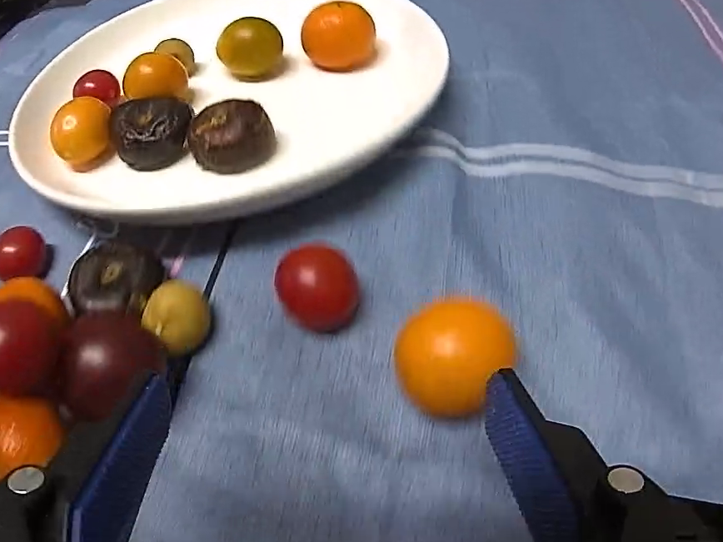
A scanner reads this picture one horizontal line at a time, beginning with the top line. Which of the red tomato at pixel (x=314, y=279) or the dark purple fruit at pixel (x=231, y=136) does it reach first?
the dark purple fruit
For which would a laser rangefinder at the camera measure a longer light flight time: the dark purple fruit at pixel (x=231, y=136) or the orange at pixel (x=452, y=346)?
the dark purple fruit
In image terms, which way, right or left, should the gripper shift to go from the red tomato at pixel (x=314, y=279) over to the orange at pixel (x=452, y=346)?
right
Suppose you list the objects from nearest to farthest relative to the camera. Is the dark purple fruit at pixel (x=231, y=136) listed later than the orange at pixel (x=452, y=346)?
yes
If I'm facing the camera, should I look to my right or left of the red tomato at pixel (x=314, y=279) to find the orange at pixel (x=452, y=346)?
left
